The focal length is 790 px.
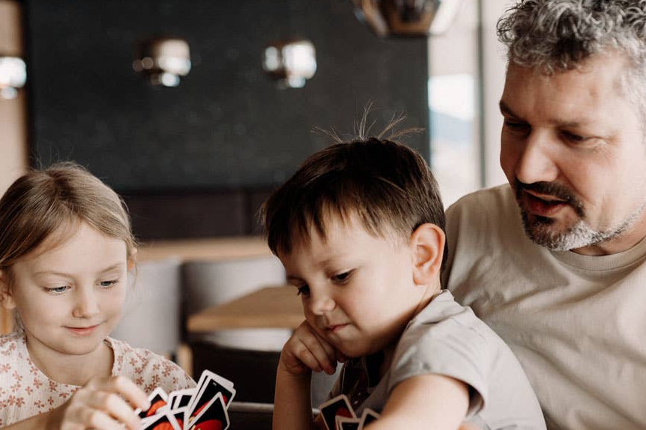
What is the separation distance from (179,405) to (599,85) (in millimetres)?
852

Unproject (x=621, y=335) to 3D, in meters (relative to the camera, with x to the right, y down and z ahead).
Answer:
(0.54, 0.22, 1.40)

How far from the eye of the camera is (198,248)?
6015 millimetres

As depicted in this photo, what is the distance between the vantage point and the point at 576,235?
4.62 feet

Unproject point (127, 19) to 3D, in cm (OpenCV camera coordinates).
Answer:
(-188, -188, 770)

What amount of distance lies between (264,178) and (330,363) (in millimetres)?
6819

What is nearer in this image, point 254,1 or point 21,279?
point 21,279

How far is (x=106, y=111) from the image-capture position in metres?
7.61

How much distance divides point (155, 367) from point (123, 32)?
6.63 metres

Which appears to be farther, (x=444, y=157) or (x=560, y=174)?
(x=444, y=157)

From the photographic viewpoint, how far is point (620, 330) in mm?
1398

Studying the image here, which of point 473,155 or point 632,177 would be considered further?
point 473,155

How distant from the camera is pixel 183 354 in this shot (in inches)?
178

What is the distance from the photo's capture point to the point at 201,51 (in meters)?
7.93

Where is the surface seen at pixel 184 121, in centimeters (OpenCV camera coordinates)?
(-136, -92, 784)

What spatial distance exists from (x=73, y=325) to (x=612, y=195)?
99 centimetres

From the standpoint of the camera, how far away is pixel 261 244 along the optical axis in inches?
243

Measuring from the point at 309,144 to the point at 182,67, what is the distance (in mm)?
3220

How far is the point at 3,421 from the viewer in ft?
4.80

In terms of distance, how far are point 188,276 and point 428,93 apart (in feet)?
16.5

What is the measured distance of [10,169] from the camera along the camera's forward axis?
7309 millimetres
